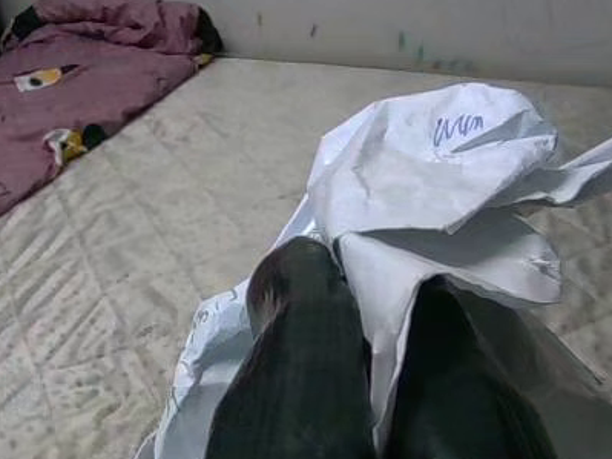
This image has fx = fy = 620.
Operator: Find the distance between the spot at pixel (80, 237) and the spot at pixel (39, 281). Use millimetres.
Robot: Around 92 millimetres, point to point.
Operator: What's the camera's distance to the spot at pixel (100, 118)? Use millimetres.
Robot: 1043 millimetres or so.
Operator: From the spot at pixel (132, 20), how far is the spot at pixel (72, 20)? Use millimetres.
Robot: About 160 millimetres.
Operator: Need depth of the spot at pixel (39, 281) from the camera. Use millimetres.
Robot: Its depth is about 729 millimetres.
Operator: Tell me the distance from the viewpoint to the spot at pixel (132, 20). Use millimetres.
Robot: 1297 millimetres from the camera.
